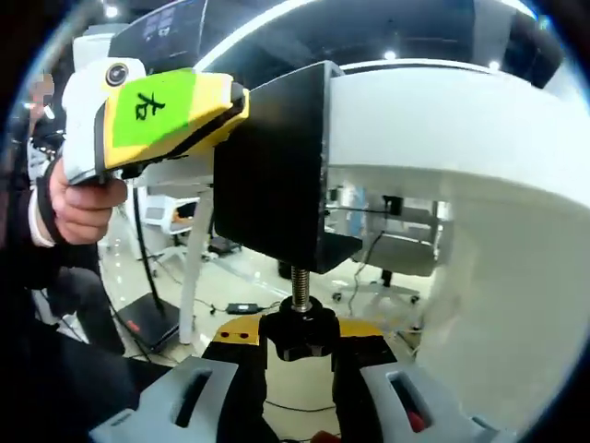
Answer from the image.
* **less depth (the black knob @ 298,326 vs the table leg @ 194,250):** The black knob.
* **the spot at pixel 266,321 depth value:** 9 cm.
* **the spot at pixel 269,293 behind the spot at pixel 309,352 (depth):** 116 cm.
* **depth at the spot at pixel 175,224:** 121 cm.
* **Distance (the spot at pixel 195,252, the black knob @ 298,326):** 67 cm.
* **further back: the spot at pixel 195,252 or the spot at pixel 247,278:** The spot at pixel 247,278.
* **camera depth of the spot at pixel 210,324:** 85 cm.
